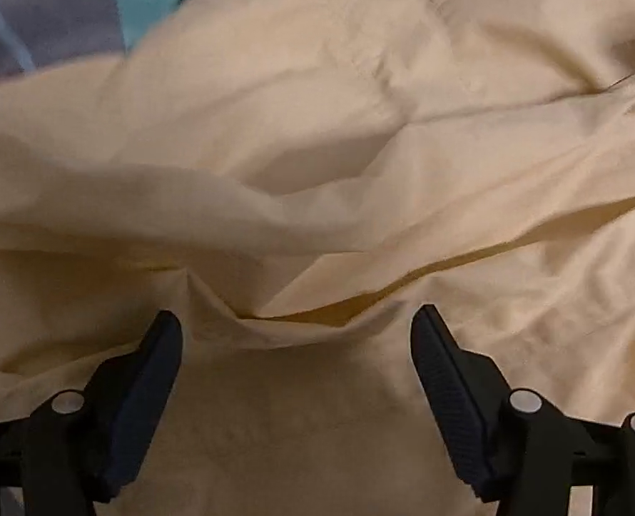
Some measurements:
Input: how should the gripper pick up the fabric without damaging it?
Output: pinch a raised fold gently and lift slowly so it doesn't snag or tear.
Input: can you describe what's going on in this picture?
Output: a crumpled cream or beige cloth fills nearly the whole view, with lots of folds and creases. two black gripper fingers reach in from the lower left and lower right. a bit of something grey and teal shows in the top left corner.
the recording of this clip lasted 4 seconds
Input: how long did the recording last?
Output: 4 seconds
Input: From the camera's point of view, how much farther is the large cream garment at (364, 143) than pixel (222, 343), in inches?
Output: around 1.9 inches
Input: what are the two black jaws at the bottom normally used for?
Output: they're used for grasping and holding things by closing on them from both sides.
